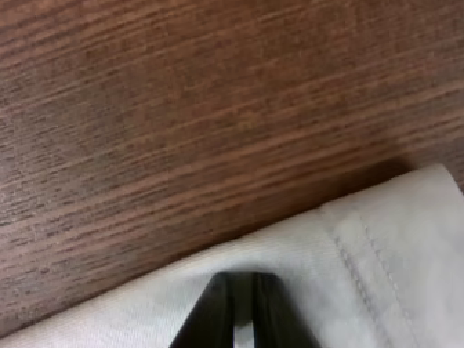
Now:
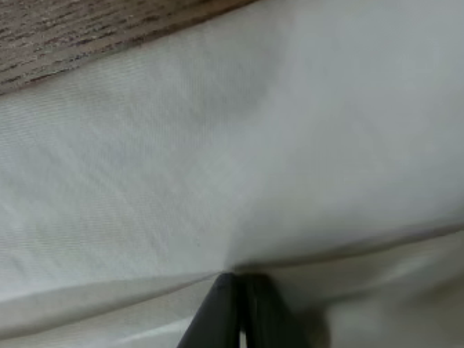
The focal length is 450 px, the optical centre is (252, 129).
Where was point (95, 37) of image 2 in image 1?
[14, 220]
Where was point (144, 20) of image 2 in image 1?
[60, 203]
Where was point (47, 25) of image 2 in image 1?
out of view
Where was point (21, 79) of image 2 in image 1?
out of view
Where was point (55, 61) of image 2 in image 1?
out of view
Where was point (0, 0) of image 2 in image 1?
out of view
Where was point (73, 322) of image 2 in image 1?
out of view
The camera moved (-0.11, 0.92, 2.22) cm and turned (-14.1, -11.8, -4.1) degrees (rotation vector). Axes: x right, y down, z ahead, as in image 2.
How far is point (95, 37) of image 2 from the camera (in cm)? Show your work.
Match in image 1: (14, 220)
Lens distortion: small
Without the rotation = (14, 220) rotated by (14.1, 11.8, 4.1) degrees = (124, 93)
Parallax in y = 93 - 37 = 56 px
Pixels from centre = 93 - 129 = -36 px
Depth = (focal length * move down - pixels from centre * move ahead) / parallax = (450 * 0.92 - (-36) * 2.22) / 56 = (414 - (-79.92)) / 56 = 493.92 / 56 = 8.8 cm
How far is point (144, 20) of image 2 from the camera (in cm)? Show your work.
Match in image 1: (60, 203)
Lens distortion: small
Without the rotation = (60, 203) rotated by (14.1, 11.8, 4.1) degrees = (163, 80)
Parallax in y = 80 - 20 = 60 px
Pixels from centre = 80 - 129 = -49 px
Depth = (focal length * move down - pixels from centre * move ahead) / parallax = (450 * 0.92 - (-49) * 2.22) / 60 = (414 - (-108.78)) / 60 = 522.78 / 60 = 8.7 cm
